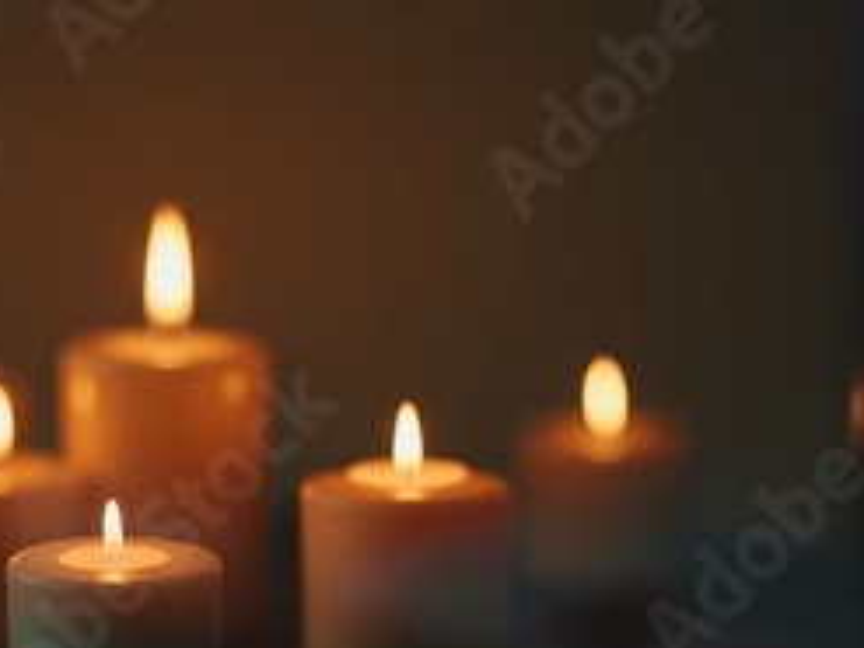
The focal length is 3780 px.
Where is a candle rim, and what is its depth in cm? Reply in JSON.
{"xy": [190, 338], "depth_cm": 122.6}
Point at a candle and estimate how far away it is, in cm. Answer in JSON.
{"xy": [176, 422], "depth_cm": 119.1}
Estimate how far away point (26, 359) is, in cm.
141.5
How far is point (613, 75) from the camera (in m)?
1.238
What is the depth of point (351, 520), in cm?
112.4
